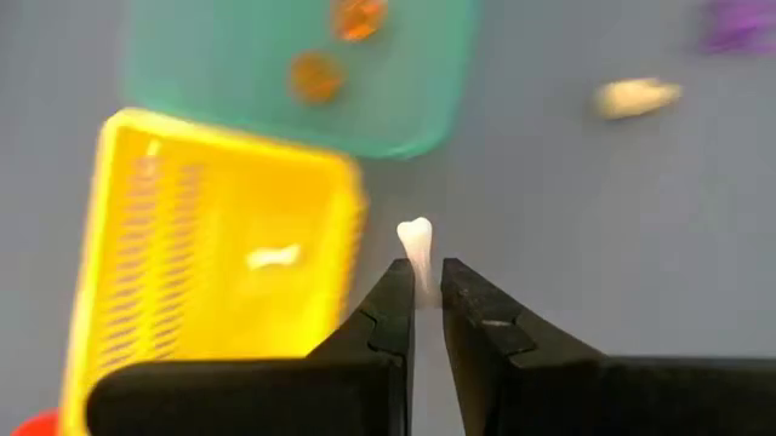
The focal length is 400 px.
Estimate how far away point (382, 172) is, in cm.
19.6
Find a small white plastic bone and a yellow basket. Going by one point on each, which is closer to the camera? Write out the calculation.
Small white plastic bone: at (414, 230), depth ~ 10.9 cm
Yellow basket: at (224, 223), depth ~ 21.7 cm
Comparison: 10.9 < 21.7
Closer: small white plastic bone
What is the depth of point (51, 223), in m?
0.26
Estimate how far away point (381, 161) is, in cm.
19.5
